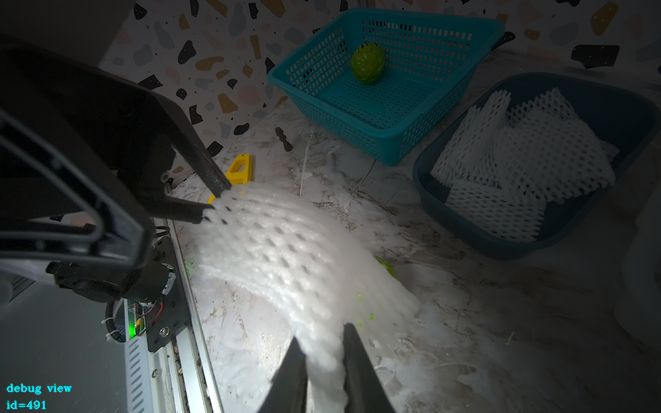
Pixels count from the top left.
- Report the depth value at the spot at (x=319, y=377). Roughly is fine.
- ~70 millimeters
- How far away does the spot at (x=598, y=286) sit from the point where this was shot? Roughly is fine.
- ~236 millimeters
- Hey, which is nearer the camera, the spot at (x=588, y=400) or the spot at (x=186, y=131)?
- The spot at (x=186, y=131)
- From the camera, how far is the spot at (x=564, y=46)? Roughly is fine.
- ~401 millimeters
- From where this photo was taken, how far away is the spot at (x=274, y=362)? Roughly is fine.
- ~296 millimeters
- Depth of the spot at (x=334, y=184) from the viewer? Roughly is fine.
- ~414 millimeters
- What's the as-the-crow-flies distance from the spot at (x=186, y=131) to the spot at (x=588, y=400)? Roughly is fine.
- ~371 millimeters
